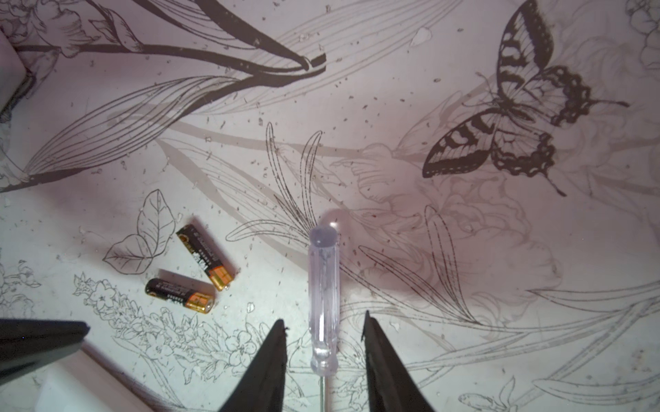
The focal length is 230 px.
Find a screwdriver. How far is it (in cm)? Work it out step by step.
Location: (324, 249)
Edges: (309, 318), (339, 318)
Apparent size = 339 - 309 = 30 px
True size ~ 1.8 cm
Depth = focal length * true size / apparent size = 230 * 1.8 / 30 = 13.8 cm
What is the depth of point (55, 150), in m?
0.17
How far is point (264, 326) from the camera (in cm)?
14.4
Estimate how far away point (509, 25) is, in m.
0.11
